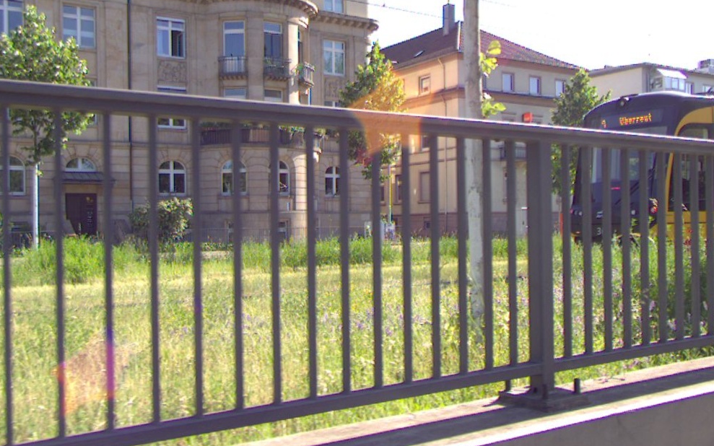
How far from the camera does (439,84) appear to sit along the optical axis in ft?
168

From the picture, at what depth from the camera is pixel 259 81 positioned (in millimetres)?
39179

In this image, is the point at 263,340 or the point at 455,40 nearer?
the point at 455,40

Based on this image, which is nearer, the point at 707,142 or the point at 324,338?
the point at 707,142

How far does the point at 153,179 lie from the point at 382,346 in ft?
113

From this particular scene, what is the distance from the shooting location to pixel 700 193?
3484 mm

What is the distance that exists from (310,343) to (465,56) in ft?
7.27

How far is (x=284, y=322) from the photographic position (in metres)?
5.63

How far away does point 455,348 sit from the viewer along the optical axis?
446 cm

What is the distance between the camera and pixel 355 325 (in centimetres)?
544

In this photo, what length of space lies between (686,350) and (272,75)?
122 ft

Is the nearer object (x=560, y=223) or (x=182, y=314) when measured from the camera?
(x=560, y=223)

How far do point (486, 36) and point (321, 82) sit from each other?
40.3 m

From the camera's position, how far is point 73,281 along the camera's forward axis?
11.4 meters

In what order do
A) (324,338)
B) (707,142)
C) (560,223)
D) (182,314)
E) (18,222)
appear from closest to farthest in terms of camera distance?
(560,223), (707,142), (324,338), (182,314), (18,222)

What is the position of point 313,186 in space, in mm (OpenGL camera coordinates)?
(-2679, 2100, -42277)

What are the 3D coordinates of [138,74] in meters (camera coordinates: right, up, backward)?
(-11.70, 7.63, -36.93)

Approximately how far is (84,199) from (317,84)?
42.8 meters

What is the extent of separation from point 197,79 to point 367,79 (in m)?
20.2

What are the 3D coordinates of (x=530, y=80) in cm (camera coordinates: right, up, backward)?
(1294, 1041, -5600)

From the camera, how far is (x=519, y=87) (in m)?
54.3

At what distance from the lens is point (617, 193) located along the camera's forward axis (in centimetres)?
312

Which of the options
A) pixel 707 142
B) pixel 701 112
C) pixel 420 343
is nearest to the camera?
pixel 707 142
